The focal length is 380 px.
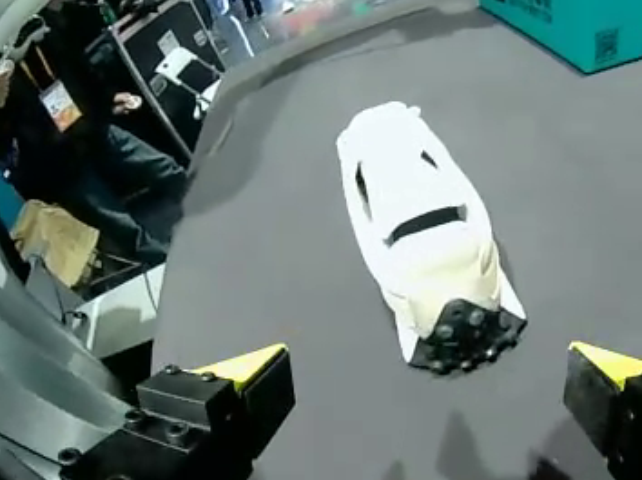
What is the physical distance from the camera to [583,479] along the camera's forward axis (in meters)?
0.17

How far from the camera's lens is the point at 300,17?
392.7 centimetres

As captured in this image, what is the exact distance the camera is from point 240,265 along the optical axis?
432 mm

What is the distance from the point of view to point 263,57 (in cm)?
91.6

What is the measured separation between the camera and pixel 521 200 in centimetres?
31.7

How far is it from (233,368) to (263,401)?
0.043 feet

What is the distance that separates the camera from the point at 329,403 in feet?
0.94

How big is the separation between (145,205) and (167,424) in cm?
170.6

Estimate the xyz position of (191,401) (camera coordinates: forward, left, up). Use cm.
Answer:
(8.0, 3.2, -3.7)

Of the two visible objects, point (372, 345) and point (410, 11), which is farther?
point (410, 11)

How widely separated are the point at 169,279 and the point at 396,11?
0.75 m

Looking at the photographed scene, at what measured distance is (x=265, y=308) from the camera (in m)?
0.38

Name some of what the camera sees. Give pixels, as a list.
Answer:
- shoe [421,221]

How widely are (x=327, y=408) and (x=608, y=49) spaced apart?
20.75 inches

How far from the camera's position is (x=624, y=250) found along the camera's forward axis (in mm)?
237

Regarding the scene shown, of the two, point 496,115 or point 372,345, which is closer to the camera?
point 372,345

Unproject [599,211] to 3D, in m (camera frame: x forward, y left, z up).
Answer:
(0.269, -0.238, 0.023)

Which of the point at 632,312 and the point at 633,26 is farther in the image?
the point at 633,26
